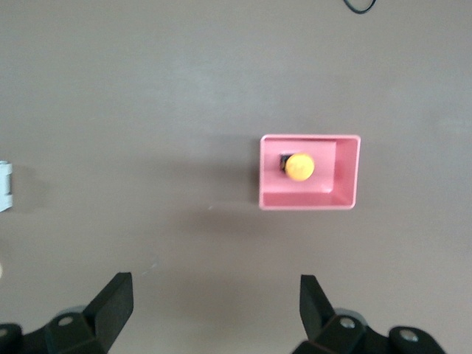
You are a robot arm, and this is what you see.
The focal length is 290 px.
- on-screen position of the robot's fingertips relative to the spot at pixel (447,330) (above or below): above
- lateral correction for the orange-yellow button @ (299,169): right: 9.8 cm
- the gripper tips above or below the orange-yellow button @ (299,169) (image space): below
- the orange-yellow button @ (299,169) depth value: 39.7 cm
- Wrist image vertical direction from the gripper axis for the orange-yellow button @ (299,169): up
